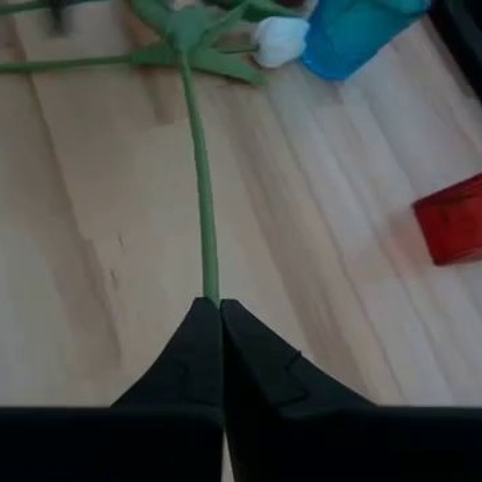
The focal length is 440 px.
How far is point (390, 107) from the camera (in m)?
0.357
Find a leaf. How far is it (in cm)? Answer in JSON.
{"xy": [208, 60], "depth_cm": 30.2}
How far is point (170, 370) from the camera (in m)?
0.068
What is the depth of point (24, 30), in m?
0.280
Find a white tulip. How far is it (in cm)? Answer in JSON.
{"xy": [279, 34], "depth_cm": 31.7}
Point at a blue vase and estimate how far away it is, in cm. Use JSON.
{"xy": [356, 26], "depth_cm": 30.9}
